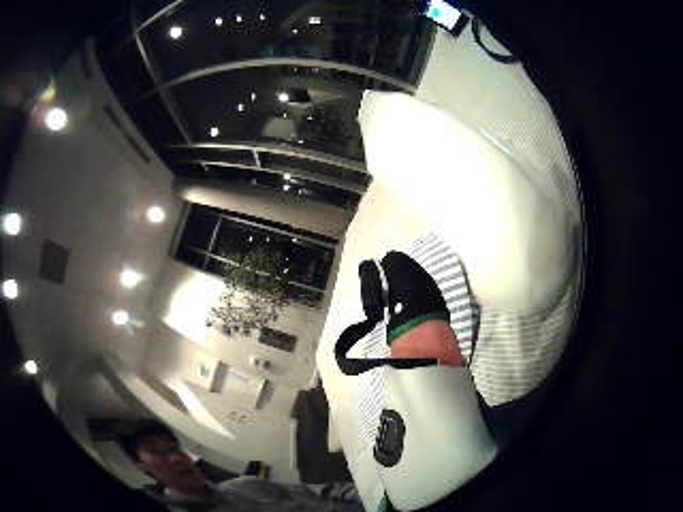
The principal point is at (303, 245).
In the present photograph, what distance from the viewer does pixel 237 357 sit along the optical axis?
2570 mm

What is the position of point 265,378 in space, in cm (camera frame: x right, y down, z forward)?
(-68.8, 247.2, 246.4)

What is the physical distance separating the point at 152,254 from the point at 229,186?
2.347 m

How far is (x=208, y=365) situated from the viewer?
2.553m

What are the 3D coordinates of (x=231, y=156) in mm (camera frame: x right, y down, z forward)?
(-1263, -1565, 2564)

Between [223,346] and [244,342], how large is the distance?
1.476ft

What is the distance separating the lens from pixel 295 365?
2.582 m

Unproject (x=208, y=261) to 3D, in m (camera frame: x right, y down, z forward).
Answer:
(-2.151, 0.372, 3.418)

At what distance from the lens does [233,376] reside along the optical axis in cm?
252.1

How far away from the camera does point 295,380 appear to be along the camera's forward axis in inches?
97.71

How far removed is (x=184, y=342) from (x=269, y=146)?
161.27 inches

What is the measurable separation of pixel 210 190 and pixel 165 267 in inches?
84.25

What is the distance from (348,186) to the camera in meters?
2.532

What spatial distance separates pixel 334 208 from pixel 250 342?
9.306 feet

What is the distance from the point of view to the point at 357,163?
216.0 cm

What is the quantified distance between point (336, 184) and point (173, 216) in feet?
12.253

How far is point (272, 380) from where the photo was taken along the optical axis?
245.9cm

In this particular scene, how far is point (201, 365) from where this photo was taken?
2541mm
